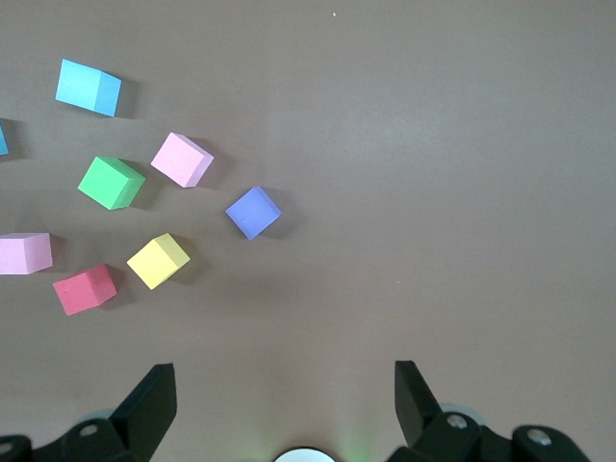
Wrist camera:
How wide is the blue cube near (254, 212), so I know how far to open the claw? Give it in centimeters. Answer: Something like 6.4 centimeters.
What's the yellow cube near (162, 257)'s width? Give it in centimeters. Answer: roughly 7.9 centimeters
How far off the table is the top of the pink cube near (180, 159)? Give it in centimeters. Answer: Its top is 6.0 centimeters up.
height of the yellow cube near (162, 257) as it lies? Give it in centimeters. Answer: It's 6.3 centimeters tall.
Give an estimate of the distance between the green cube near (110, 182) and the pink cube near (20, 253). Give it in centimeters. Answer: Roughly 18.3 centimeters in a straight line.
